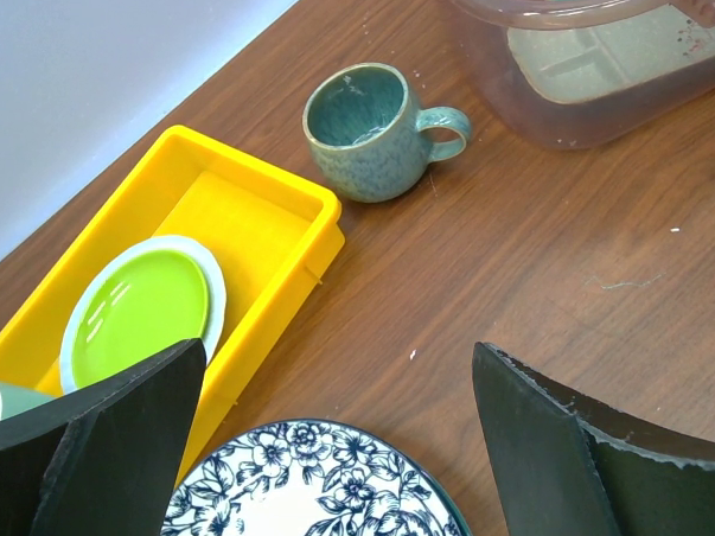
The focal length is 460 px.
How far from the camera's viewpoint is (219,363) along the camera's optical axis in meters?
0.341

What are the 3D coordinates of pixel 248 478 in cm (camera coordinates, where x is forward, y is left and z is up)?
(31.1, 7.4, -14.3)

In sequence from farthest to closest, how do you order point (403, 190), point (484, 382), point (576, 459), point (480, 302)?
point (403, 190) → point (480, 302) → point (484, 382) → point (576, 459)

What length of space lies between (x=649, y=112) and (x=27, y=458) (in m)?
0.440

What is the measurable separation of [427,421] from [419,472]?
61 mm

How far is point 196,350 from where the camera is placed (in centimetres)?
14.1

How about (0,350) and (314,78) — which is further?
(314,78)

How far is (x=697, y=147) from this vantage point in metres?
0.352

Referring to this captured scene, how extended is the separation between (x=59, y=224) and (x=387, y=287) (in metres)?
0.457

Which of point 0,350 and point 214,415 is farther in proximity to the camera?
point 0,350

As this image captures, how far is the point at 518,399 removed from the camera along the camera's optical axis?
0.105 meters

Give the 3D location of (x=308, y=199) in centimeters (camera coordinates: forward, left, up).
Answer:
(39.5, 4.1, 5.8)

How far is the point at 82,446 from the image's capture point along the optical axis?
0.268 ft

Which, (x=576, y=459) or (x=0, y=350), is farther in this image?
(x=0, y=350)

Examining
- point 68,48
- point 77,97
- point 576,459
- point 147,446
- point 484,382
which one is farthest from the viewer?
point 77,97

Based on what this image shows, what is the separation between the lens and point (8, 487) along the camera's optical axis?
0.065 meters

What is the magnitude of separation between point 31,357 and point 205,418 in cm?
23.2

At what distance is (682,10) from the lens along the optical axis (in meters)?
0.247

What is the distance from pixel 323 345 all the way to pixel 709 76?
370mm

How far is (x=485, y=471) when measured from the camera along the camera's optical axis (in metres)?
0.308

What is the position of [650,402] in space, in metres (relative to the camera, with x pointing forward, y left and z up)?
(0.292, -0.189, -0.087)

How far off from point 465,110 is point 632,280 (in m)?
0.219

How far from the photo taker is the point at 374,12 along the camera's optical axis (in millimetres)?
555
